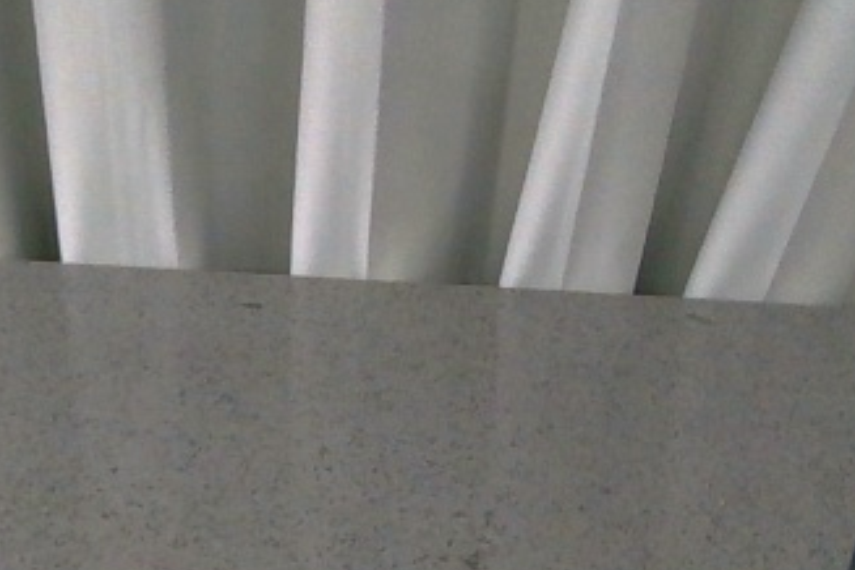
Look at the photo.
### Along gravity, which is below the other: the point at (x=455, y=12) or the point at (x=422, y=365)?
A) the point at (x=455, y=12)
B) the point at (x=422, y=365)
B) the point at (x=422, y=365)

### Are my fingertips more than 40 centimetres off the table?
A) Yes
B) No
B) No

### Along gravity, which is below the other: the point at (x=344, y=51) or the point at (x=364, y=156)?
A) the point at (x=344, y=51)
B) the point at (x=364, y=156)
B) the point at (x=364, y=156)

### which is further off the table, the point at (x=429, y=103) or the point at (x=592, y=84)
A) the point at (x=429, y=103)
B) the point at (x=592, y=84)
B) the point at (x=592, y=84)

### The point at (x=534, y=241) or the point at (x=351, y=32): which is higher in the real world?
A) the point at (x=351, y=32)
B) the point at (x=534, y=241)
A) the point at (x=351, y=32)

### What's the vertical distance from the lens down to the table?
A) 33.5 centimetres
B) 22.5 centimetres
A) 33.5 centimetres

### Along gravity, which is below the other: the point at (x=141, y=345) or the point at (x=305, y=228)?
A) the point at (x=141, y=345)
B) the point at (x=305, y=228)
A) the point at (x=141, y=345)

